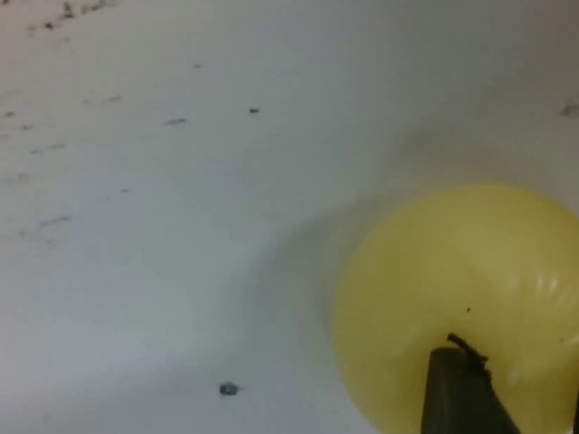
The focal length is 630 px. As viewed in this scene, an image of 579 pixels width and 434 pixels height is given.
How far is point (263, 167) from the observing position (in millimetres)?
136

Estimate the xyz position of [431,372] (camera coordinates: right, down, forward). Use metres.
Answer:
(0.025, 0.027, 0.110)

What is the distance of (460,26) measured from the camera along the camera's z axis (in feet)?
0.435

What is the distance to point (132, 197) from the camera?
0.444 feet

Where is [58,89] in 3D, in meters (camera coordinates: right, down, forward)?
(-0.047, -0.026, 0.130)

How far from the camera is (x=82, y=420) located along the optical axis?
0.145 m

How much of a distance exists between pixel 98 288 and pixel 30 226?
0.76 inches

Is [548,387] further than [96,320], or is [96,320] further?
[96,320]

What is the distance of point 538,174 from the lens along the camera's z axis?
14.0 cm

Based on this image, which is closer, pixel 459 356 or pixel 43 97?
pixel 459 356

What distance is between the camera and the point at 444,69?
0.440 ft

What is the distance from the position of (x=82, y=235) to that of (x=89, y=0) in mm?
48

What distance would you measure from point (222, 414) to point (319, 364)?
0.026m

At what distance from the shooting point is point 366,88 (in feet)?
0.439

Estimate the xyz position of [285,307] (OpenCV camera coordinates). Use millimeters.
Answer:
(-1, 20, 142)

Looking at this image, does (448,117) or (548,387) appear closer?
(548,387)

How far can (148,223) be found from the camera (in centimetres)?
13.7

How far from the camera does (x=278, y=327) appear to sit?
0.143m

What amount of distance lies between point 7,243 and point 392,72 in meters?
0.089

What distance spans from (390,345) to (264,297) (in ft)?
0.108

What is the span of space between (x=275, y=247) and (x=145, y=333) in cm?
3.5
